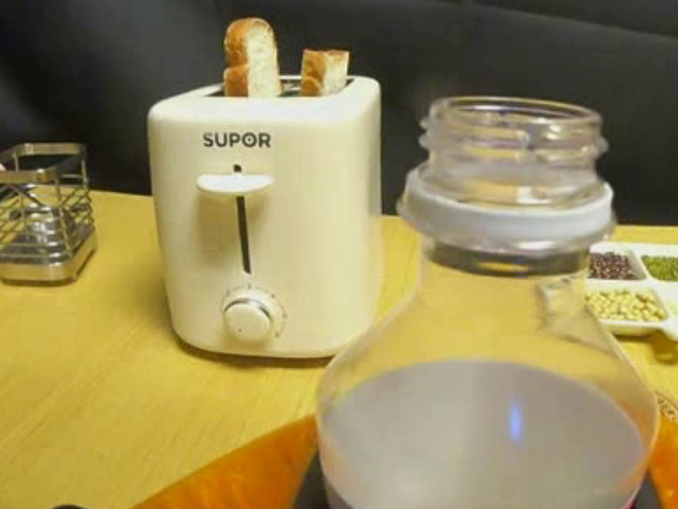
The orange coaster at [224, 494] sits 108 millimetres from the camera.
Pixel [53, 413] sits 273 millimetres from the camera.
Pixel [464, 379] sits 88 millimetres from the camera.
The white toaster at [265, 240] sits 295 millimetres from the camera.
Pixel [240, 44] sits 339 millimetres from the camera.
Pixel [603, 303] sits 364 millimetres from the camera.
